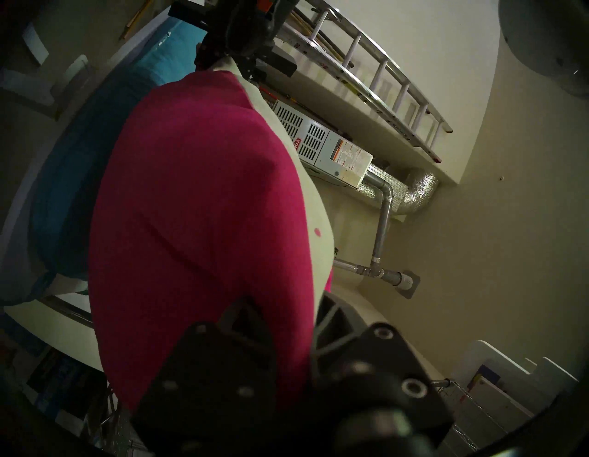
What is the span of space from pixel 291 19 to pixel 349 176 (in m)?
1.33

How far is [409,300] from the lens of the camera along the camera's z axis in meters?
2.35

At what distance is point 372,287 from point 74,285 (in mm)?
3070

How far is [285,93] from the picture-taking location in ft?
6.98

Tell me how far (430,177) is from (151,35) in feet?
9.10

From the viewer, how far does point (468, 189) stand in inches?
84.64

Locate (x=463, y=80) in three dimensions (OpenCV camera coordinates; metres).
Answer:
(1.822, -1.507, 1.961)

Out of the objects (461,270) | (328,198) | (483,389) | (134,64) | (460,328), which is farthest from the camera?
(328,198)

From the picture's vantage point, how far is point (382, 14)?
62.05 inches

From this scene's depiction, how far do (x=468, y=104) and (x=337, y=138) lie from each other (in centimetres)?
161.9

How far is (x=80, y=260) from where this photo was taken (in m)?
0.26

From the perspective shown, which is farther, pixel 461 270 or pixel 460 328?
pixel 461 270

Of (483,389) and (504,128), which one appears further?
(504,128)

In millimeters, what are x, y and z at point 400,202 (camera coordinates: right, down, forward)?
(1214, -233, 2410)

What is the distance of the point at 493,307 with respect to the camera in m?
1.54

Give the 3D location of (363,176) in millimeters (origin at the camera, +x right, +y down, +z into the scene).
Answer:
(674, -437, 2043)

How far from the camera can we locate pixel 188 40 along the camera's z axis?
0.31 m

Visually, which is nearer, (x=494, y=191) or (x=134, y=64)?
(x=134, y=64)

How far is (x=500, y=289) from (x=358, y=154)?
1681mm

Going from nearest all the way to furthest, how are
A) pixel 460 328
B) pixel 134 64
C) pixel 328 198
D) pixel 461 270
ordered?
pixel 134 64, pixel 460 328, pixel 461 270, pixel 328 198

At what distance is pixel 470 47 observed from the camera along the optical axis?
1.88 meters

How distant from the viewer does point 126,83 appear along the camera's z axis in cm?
25.0

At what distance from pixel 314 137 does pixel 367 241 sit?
69.24 inches
